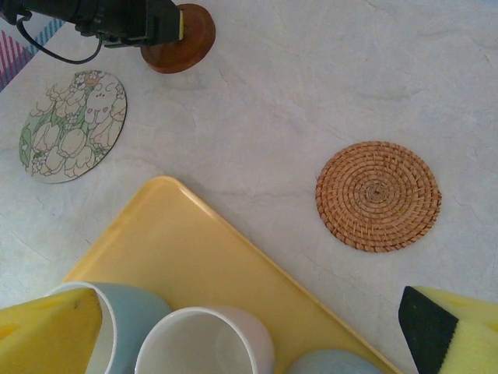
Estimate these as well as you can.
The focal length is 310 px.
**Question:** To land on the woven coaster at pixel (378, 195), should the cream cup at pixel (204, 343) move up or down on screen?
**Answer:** up

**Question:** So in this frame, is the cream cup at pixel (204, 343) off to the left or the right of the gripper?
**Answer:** left

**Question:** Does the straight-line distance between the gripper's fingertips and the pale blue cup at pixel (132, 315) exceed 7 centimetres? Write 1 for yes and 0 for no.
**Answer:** 1

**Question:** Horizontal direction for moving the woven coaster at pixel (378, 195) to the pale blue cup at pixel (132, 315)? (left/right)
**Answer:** left

